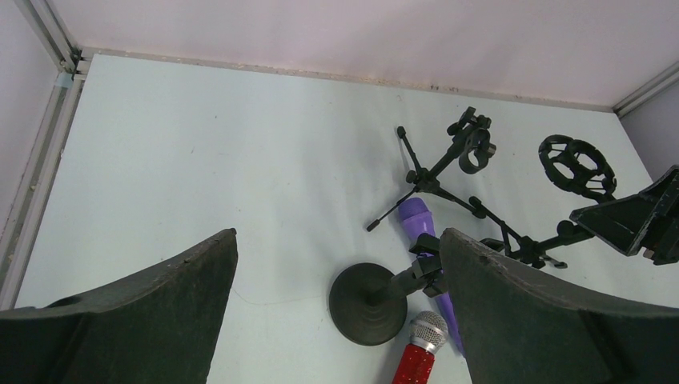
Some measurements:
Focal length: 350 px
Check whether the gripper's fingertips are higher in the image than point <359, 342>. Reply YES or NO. YES.
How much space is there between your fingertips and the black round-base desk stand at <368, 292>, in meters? About 0.340 meters.
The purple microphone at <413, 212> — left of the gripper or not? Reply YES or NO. NO
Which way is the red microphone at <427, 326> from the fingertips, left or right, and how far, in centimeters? 11.1 centimeters to the right to line up with the red microphone at <427, 326>.
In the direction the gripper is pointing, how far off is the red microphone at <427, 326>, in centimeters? Approx. 7.0 centimeters.
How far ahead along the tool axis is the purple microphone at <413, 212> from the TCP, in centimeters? 22.6 centimeters forward.
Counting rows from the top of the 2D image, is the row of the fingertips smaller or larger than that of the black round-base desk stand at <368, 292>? The row number is smaller for the fingertips.
